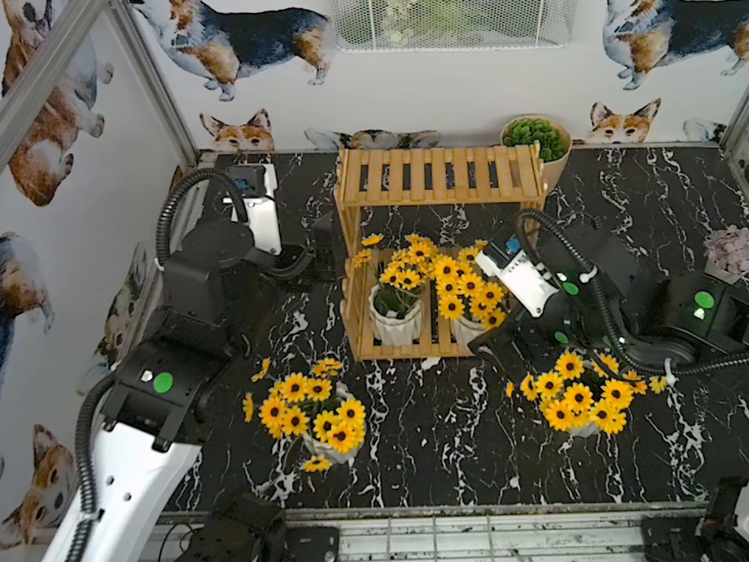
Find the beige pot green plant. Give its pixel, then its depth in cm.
(553, 139), 111.0 cm
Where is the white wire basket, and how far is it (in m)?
(532, 4), 0.870 m
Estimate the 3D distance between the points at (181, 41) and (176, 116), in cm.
17.4
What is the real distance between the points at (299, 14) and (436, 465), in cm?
79.4
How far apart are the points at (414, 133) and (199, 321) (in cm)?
84.2
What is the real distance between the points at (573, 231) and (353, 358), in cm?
48.6
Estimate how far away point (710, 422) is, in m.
0.870
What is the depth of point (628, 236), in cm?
109.4
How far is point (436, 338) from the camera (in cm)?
93.9
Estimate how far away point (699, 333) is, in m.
0.459
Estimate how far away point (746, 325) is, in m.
0.462
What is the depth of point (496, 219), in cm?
111.8
